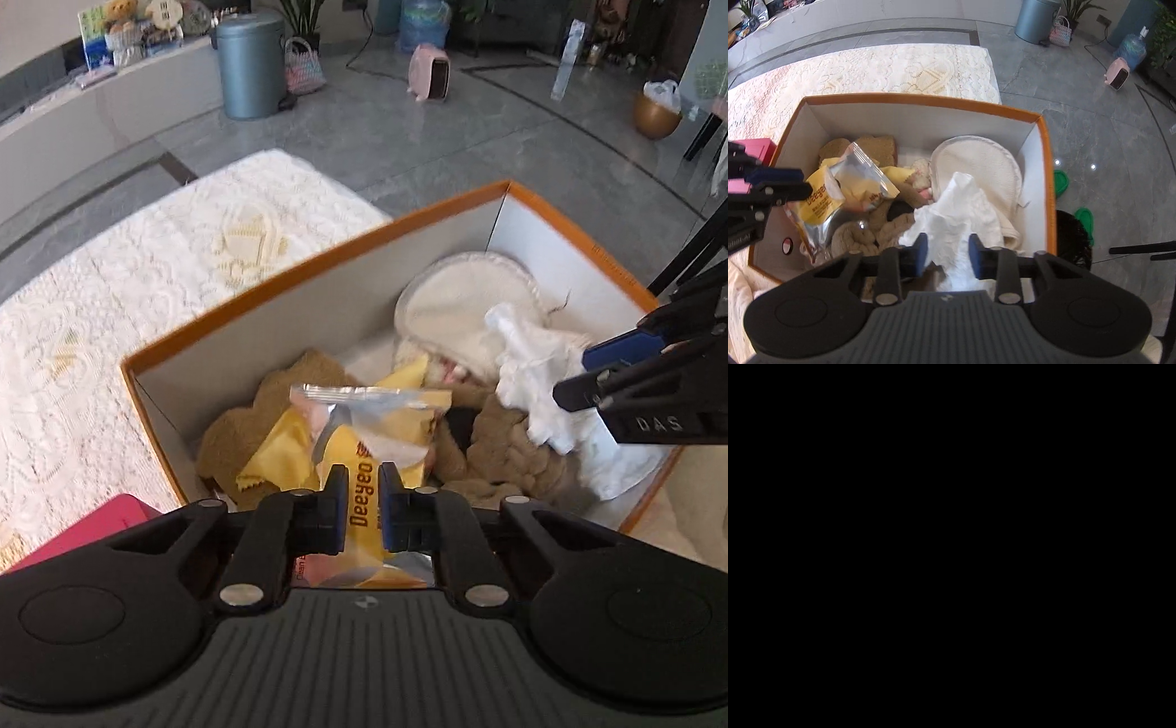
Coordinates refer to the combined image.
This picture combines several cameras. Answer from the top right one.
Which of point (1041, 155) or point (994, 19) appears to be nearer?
point (1041, 155)

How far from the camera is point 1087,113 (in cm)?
93.7

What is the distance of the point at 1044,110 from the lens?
908 mm

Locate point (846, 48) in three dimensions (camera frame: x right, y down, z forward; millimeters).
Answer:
(-663, -905, 1015)

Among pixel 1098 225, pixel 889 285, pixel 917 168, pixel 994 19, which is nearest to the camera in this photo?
pixel 889 285

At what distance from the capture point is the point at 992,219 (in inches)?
8.49

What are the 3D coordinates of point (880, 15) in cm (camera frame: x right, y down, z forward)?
(-50.6, -128.0, 108.5)

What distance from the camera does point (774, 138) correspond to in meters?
0.302

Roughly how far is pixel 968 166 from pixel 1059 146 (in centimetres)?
76.7

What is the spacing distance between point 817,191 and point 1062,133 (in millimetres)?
996

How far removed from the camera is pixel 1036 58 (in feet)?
3.472

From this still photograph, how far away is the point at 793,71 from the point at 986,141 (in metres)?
0.531

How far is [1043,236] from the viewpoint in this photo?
6.96 inches

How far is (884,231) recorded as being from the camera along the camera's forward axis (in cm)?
20.3

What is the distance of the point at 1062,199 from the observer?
754mm

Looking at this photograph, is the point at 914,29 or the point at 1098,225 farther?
the point at 914,29

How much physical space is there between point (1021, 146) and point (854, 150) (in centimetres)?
20.4

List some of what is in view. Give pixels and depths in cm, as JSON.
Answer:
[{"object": "orange box", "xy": [1047, 179], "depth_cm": 18.5}]
